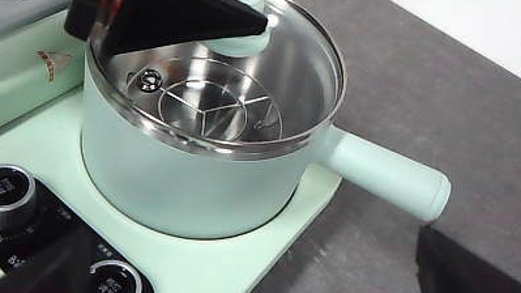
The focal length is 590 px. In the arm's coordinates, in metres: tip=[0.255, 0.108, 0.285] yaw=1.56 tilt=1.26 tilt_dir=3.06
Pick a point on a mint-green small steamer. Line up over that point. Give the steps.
Mint-green small steamer: at (209, 160)
Spot straight below the gripper: below the image
Offset right in the image ~ 0.003 m
Offset up in the image ~ 0.144 m
Image right, in the arm's axes = (cos(yaw), sin(yaw)) = (cos(1.56), sin(1.56)) = (0.011, 1.000)
Image up, in the arm's axes = (-sin(yaw), cos(yaw)) = (-1.000, 0.011)
Move = offset right * image right + offset up * image up = 0.003 * (0.011, 1.000) + 0.144 * (-1.000, 0.011) = (-0.144, 0.005) m
Goal = tip + move = (0.255, 0.108) + (-0.144, 0.005) = (0.111, 0.113) m
Length of the move = sqrt((-0.144)**2 + 0.005**2) = 0.144 m
Lined up before moving (within 0.02 m)? 0.144 >= 0.02, so no
